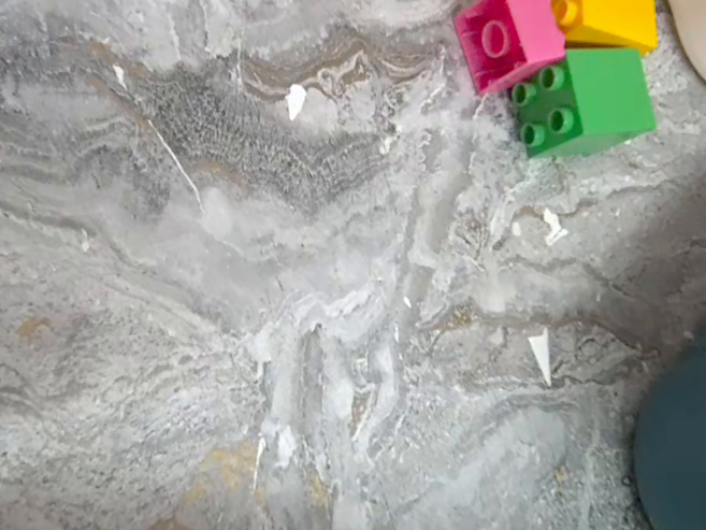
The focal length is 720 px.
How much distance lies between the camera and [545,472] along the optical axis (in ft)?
0.924

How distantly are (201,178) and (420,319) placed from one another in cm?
9.2

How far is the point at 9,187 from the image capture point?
0.687 feet

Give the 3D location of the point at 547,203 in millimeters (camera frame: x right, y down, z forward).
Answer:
(78, -24, 302)

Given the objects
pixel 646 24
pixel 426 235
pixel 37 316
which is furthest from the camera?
pixel 646 24

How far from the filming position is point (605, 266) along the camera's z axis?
0.311 m

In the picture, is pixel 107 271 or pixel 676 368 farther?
pixel 676 368

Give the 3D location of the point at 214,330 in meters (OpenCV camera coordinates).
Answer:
(-0.046, 0.019, 0.232)

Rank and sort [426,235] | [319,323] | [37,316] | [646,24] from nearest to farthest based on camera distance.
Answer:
1. [37,316]
2. [319,323]
3. [426,235]
4. [646,24]

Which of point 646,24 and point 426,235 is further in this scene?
point 646,24

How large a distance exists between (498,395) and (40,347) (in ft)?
0.534

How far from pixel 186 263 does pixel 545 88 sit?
152mm

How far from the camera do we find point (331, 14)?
0.881 feet

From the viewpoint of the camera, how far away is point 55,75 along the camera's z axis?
0.722 ft

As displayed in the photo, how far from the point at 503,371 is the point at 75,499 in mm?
156

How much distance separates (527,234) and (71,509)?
7.50 inches

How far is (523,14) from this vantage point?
0.885 feet

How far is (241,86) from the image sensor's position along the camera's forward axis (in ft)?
0.814

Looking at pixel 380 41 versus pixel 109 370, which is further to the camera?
pixel 380 41

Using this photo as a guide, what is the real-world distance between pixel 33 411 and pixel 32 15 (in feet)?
0.376

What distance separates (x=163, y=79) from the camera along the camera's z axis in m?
0.236

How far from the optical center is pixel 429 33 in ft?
0.944

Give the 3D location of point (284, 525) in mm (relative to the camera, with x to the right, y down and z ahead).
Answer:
(-23, 77, 233)
